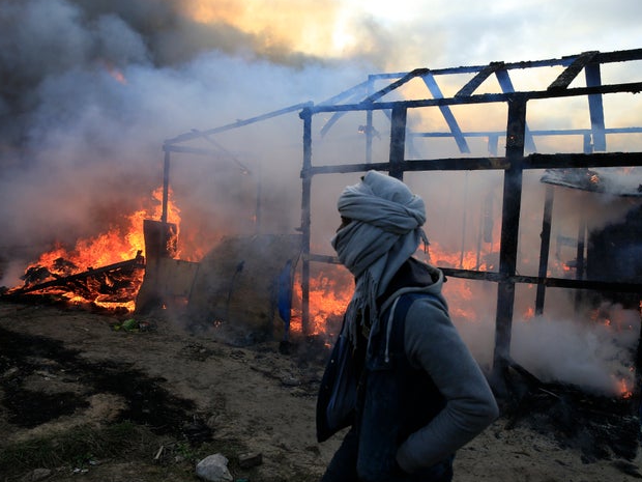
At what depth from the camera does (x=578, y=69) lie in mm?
5445

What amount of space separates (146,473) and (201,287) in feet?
18.5

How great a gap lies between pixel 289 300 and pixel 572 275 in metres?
5.92

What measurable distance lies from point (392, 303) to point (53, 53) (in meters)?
19.3

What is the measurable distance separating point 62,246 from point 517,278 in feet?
48.6

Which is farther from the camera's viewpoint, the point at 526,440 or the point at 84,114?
the point at 84,114

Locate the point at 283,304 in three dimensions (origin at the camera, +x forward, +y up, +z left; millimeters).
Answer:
(8022, -1141, 679)

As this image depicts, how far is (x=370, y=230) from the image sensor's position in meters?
1.78

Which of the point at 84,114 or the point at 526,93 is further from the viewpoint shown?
the point at 84,114

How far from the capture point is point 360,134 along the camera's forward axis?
12.4 m

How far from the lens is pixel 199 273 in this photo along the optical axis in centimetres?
960

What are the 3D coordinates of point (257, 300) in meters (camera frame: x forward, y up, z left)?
(8.61, -1.14, 1.23)

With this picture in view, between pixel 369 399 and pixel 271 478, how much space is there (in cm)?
287

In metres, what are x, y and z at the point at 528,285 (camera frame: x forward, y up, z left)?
(9.72, -0.99, -4.60)

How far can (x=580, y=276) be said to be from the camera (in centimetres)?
841

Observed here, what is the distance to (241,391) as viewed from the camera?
6.07m

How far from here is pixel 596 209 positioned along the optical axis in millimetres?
8464

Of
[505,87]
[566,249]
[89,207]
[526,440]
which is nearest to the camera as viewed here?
[526,440]

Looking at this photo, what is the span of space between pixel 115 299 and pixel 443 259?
7.85m

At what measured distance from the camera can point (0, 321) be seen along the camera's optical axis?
883cm

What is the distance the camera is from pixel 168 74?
1526cm

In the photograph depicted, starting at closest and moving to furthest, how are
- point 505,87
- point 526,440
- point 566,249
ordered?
point 526,440, point 505,87, point 566,249

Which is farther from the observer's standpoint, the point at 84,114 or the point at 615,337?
the point at 84,114
